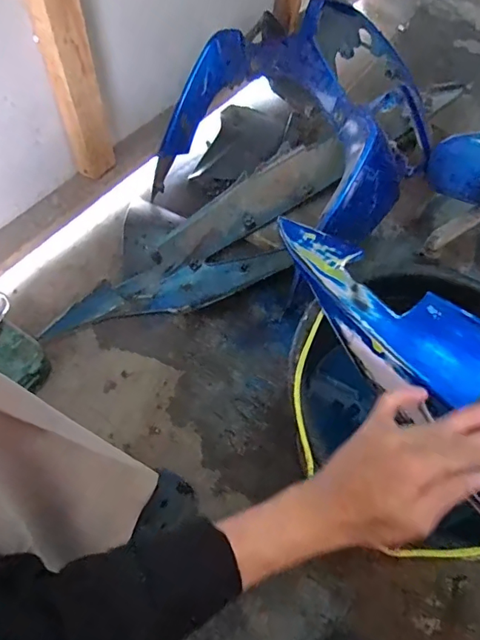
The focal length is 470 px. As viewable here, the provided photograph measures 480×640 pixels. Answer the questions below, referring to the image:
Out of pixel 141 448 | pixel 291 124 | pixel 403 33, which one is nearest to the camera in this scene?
pixel 141 448

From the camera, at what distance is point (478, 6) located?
1.414 metres

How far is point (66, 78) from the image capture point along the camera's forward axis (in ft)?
2.323

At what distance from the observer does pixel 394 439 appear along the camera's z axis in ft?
1.232

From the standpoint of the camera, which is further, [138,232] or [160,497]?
[138,232]

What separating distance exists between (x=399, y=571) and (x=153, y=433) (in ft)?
1.343

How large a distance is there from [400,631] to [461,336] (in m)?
0.457

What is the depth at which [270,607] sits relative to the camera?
24.74 inches

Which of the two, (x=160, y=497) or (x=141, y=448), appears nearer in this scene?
(x=160, y=497)

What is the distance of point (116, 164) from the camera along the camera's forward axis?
863mm

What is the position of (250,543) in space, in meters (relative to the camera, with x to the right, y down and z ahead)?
(0.008, 0.173, 0.365)

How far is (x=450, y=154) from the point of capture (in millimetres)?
785

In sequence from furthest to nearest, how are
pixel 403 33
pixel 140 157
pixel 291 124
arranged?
pixel 403 33 → pixel 291 124 → pixel 140 157

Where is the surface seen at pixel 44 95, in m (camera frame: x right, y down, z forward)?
(-0.303, -0.348, 0.732)

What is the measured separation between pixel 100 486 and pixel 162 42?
0.817 meters

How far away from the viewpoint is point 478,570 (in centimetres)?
65.8

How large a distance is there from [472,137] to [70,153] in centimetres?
67.0

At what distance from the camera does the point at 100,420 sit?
73.8 cm

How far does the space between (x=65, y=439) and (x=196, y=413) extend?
329mm

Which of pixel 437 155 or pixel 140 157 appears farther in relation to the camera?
pixel 140 157

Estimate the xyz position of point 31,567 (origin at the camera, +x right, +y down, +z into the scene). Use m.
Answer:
(-0.152, 0.180, 0.344)

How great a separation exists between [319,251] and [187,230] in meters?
0.360

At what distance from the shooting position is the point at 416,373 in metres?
0.435
